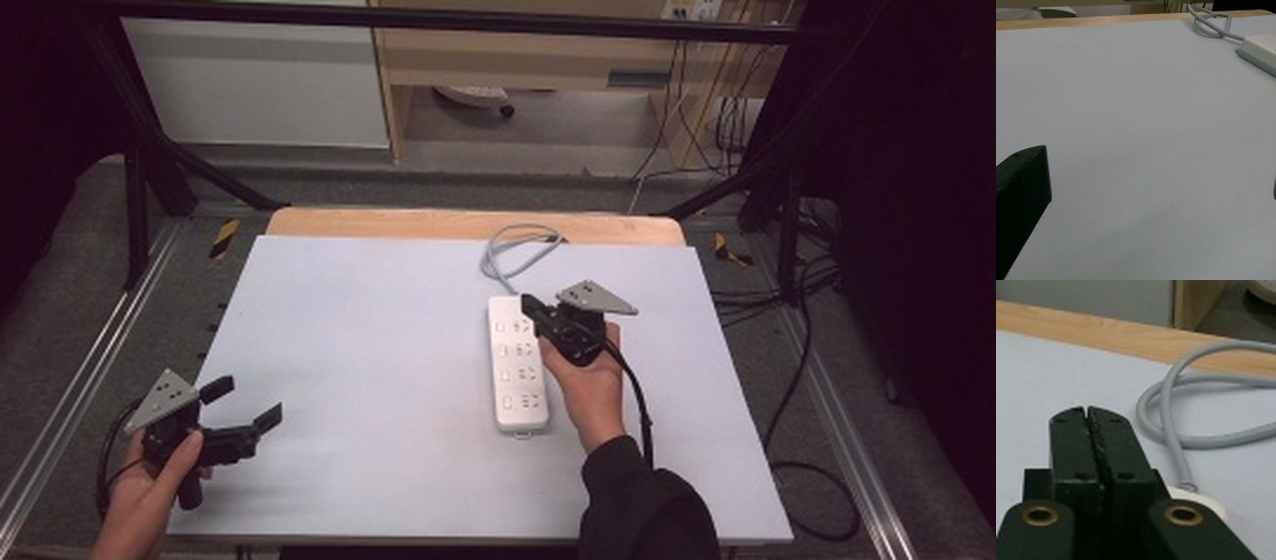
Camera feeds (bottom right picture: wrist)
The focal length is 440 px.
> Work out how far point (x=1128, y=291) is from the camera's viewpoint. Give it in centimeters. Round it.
147 cm
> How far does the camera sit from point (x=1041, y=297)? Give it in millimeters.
1550 mm
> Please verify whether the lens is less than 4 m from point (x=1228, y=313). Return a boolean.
true
